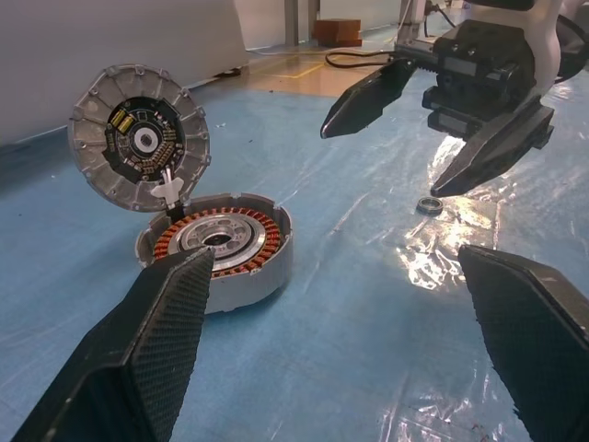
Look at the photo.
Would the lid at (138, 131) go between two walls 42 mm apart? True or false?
false

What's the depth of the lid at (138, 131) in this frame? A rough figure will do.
9 in

